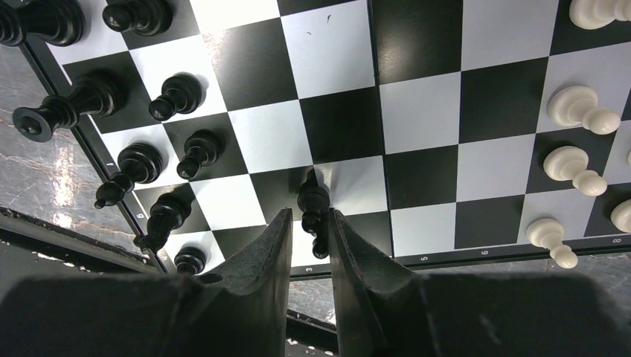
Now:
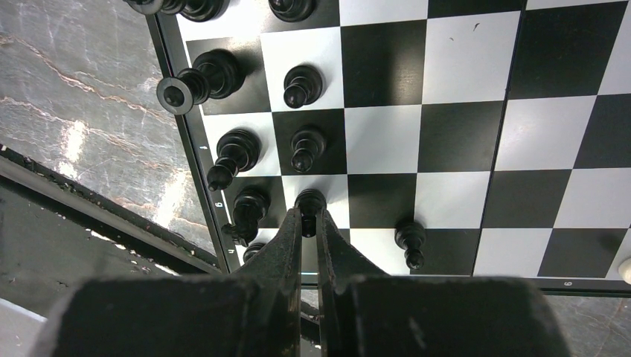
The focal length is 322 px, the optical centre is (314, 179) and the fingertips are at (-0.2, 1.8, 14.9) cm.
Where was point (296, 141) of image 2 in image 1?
[187, 149]
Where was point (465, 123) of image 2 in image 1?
[344, 112]
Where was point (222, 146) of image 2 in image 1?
[121, 161]
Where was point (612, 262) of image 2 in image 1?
[519, 228]
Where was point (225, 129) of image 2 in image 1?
[123, 145]
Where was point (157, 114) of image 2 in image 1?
[67, 136]
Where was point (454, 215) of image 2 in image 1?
[360, 200]
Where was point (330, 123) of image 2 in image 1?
[219, 128]
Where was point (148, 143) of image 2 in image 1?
[67, 164]
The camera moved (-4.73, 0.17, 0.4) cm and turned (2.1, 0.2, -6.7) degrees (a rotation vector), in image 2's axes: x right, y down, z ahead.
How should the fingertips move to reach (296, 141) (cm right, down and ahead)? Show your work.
In image 1: (187, 149)
Lens distortion: small
With the camera's turn undone = (187, 149) rotated by (-2.1, -0.2, 6.7) degrees = (190, 146)
Disparity in x = 190 - 296 = -106 px
Pixels from centre = 190 - 314 = -124 px
Depth = (focal length × move right - pixels from centre × move ahead) / disparity = (322 × (-4.73) - (-124) × 0.4) / (-106) = (-1523.06 - (-49.6)) / (-106) = -1473.46 / (-106) = 13.9 cm
Right of the camera = (x - centre x) × depth / focal length = (296 - 314) × 13.9 / 322 = -0.8 cm
Down from the camera = (y - centre y) × depth / focal length = (141 - 179) × 13.9 / 322 = -1.6 cm
From the fingertips = (right, down, depth) - fingertips = (-0.8, -1.6, 13.9) - (-0.2, 1.8, 14.9) = (-0.6, -3.4, -1.0) cm
If I closed now, would that point be between the fingertips? no
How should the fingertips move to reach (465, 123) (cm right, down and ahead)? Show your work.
In image 1: (344, 112)
Lens distortion: small
With the camera's turn undone = (344, 112) rotated by (-2.1, -0.2, 6.7) degrees = (350, 128)
Disparity in x = 350 - 465 = -115 px
Pixels from centre = 350 - 314 = 36 px
Depth = (focal length × move right - pixels from centre × move ahead) / disparity = (322 × (-4.73) - 36 × 0.4) / (-115) = (-1523.06 - 14.4) / (-115) = -1537.46 / (-115) = 13.4 cm
Right of the camera = (x - centre x) × depth / focal length = (465 - 314) × 13.4 / 322 = 6.3 cm
Down from the camera = (y - centre y) × depth / focal length = (123 - 179) × 13.4 / 322 = -2.3 cm
From the fingertips = (right, down, depth) - fingertips = (6.3, -2.3, 13.4) - (-0.2, 1.8, 14.9) = (6.5, -4.1, -1.5) cm
If I closed now, would that point be between the fingertips? no
